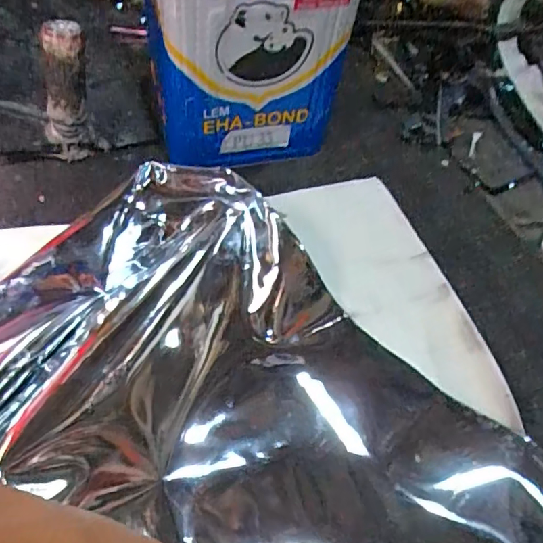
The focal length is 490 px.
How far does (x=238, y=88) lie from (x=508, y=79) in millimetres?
535

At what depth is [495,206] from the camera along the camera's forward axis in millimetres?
766

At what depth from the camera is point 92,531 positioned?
0.779 ft

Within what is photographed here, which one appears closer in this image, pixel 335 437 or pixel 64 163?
pixel 335 437

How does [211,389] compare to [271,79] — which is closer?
[211,389]

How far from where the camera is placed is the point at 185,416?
517 millimetres

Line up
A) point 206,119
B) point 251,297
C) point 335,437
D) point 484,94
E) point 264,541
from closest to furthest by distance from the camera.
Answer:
point 264,541 → point 335,437 → point 251,297 → point 206,119 → point 484,94

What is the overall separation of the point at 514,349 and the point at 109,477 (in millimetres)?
490

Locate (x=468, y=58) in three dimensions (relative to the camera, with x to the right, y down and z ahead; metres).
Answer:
(0.338, -0.370, 0.957)

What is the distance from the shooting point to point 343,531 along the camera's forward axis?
18.99 inches

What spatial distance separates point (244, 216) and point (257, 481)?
301 millimetres

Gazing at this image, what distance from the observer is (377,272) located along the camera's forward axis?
2.139 feet

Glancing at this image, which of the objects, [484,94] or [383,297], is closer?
[383,297]

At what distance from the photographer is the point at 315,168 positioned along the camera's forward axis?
76.9 centimetres

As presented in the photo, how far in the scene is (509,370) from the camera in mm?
611

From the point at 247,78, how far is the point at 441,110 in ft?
1.260

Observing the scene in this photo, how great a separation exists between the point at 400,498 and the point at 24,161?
0.646 meters

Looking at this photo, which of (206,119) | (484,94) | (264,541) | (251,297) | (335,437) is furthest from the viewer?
(484,94)

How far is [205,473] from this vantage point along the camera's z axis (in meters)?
0.467

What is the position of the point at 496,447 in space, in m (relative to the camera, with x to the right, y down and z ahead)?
(0.223, 0.179, 0.521)

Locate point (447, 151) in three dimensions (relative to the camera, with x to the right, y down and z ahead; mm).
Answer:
(264, -182, 823)

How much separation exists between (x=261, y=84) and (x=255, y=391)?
38.0 cm

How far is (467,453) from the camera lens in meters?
0.521
